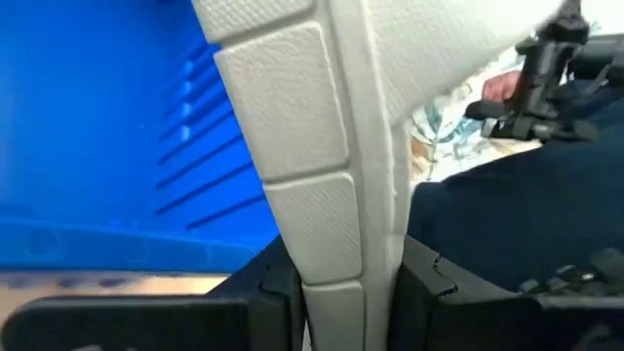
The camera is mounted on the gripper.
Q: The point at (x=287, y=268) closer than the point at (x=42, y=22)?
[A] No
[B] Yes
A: [B]
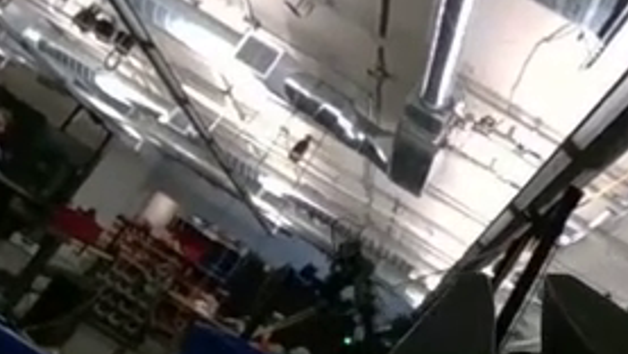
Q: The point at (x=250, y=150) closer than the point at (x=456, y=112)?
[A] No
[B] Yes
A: [A]
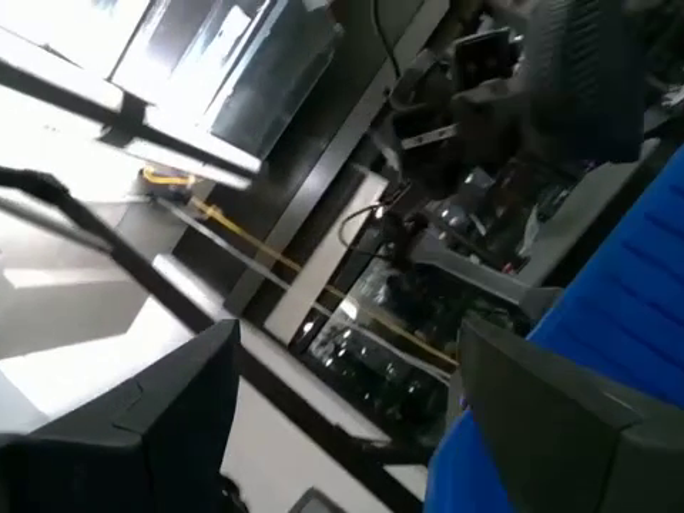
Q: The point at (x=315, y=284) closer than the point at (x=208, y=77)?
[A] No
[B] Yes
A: [A]
